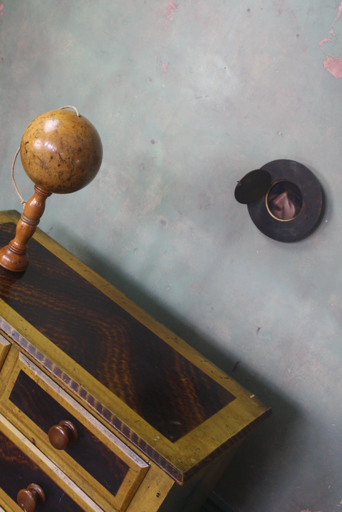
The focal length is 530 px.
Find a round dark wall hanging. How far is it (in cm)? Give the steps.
Pixel: (282, 198)
Endpoints: (246, 174), (316, 223)
Size in the image = √((316 − 246)² + (223 − 174)²) = 85 px
Real size ≈ 13.0 cm
Depth = focal length × real size / size in the image = 530 × 13.0 / 85 = 81.1 cm
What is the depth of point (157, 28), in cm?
92.3
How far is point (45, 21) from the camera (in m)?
1.050
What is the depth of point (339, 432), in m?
0.785
